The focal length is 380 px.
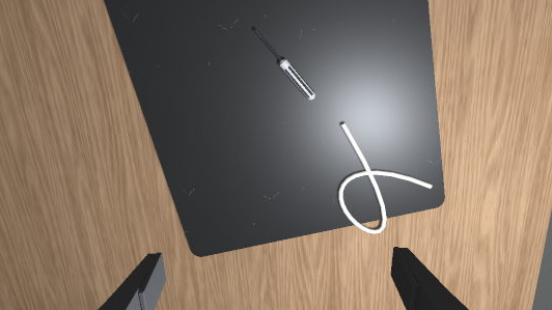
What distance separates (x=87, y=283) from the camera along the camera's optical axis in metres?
0.531

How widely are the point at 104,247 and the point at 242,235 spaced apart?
0.187 meters

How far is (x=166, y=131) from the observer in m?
0.461

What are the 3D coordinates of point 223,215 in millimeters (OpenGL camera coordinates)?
(-69, -81, -499)

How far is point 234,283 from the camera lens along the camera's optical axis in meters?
0.536

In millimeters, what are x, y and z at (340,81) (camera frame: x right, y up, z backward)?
(76, 86, -446)

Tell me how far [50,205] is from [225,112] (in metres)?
0.262

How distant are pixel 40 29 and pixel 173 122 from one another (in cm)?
17.4

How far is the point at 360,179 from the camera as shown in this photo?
19.15 inches

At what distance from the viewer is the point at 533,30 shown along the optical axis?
435mm

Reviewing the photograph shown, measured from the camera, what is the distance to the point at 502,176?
492mm

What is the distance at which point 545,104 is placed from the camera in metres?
0.463

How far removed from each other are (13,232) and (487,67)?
63.3cm

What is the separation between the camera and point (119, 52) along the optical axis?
0.433 m

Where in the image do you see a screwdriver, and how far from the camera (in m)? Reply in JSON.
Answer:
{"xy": [291, 73], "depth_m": 0.431}
